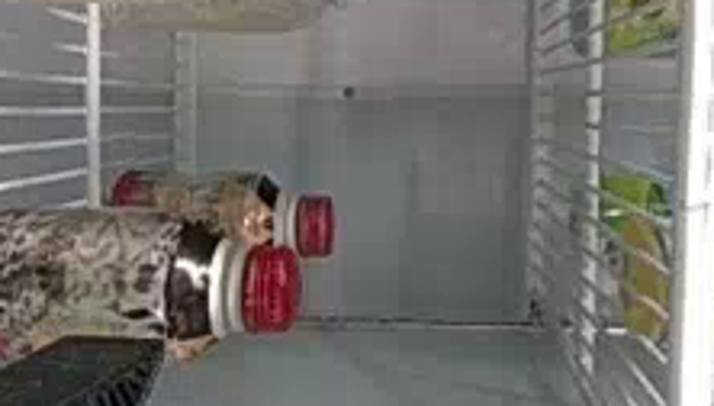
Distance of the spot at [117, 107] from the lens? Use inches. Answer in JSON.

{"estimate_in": 17.8}

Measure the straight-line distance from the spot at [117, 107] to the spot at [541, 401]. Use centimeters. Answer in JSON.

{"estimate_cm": 31.8}

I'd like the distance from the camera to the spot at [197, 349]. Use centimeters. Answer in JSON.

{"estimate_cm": 30.0}

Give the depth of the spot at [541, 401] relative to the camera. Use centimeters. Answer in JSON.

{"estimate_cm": 41.9}

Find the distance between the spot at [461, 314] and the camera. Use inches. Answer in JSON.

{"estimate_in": 23.3}

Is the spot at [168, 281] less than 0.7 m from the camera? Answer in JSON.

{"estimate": true}

